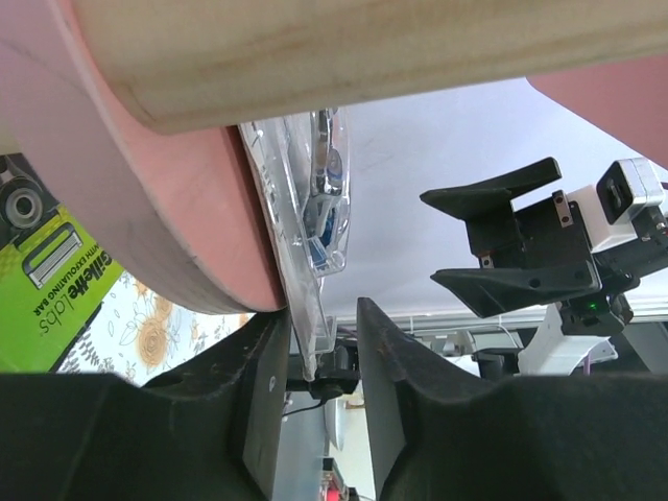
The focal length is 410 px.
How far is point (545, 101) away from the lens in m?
0.61

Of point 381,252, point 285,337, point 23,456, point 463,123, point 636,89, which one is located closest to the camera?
point 23,456

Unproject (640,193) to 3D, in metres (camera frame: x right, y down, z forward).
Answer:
(0.235, -0.045, 0.302)

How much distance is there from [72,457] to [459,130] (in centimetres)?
69.7

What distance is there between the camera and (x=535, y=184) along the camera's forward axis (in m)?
0.37

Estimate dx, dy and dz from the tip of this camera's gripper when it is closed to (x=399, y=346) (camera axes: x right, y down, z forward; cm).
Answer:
(1.8, 0.3, -5.5)

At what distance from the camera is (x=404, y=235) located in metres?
0.83

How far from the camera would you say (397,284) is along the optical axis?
94.6 cm

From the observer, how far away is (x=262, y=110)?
6.2cm

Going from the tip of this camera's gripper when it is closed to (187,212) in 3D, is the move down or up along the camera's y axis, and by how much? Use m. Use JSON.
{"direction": "up", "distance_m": 0.025}

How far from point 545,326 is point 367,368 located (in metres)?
0.53

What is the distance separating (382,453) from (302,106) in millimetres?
72

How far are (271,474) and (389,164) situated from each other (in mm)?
644

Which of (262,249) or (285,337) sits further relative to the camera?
(285,337)

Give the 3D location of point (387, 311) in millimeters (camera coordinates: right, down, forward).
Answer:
(154, 143, 1022)

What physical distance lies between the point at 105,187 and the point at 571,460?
0.06 metres

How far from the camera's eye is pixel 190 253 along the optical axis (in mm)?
71

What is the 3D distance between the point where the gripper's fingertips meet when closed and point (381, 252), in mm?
733

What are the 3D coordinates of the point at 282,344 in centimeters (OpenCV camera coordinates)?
(-1.4, 2.9, 13.0)

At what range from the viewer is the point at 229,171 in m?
0.09

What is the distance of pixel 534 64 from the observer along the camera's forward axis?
0.181 ft

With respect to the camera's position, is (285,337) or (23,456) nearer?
(23,456)

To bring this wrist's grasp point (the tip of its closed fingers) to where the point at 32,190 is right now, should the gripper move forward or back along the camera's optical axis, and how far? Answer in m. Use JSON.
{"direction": "forward", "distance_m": 0.018}

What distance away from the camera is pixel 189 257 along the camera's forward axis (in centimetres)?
7.2

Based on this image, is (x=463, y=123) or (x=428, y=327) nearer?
(x=463, y=123)

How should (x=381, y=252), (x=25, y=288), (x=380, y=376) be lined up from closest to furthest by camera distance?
(x=380, y=376), (x=25, y=288), (x=381, y=252)

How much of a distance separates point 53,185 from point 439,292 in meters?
0.96
